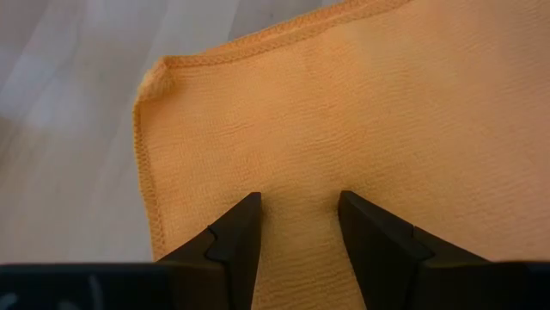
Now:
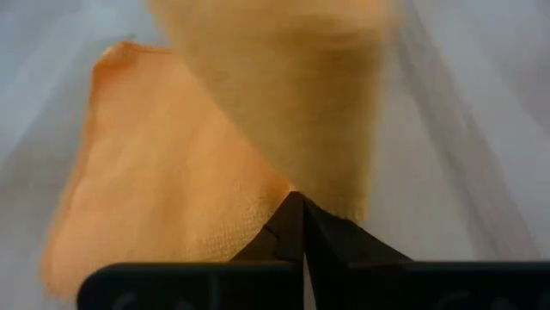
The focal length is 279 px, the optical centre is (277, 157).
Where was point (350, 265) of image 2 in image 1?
on the gripper
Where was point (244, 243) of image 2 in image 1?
moved
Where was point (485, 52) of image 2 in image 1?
out of view
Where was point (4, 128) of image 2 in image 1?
[193, 44]
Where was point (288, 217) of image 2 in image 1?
on the gripper
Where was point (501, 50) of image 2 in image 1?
out of view
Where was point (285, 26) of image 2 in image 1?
out of view
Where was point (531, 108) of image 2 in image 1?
out of view
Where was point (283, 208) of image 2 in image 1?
on the gripper
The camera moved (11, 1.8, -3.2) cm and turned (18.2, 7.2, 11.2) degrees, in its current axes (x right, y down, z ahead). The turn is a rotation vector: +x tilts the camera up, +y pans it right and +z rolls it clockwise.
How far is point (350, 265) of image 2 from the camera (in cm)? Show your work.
Match in image 1: it moves with the camera, so can't triangulate
Depth ≈ 5.6 cm
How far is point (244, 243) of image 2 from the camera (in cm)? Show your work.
Match in image 1: it moved, so can't triangulate
Depth ≈ 11.1 cm
